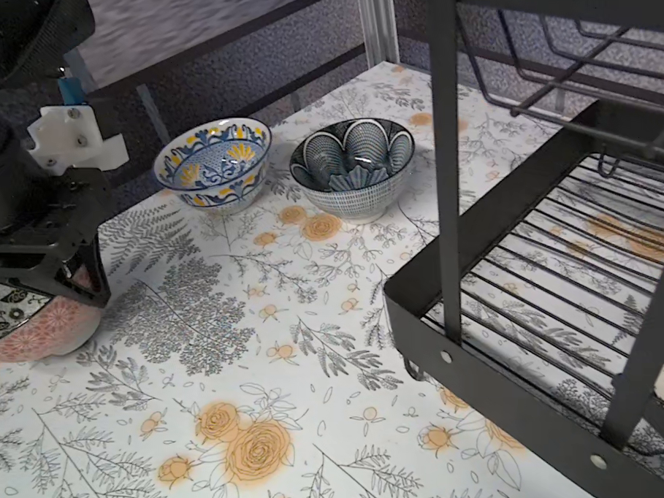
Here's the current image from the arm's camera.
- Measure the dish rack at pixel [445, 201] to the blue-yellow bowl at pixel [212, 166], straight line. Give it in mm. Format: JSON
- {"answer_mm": 393}
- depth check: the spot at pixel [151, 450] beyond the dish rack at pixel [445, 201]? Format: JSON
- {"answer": true}
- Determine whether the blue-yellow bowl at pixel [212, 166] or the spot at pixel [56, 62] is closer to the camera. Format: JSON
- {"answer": "spot at pixel [56, 62]"}
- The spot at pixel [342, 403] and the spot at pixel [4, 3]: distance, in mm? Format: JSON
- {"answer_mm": 283}
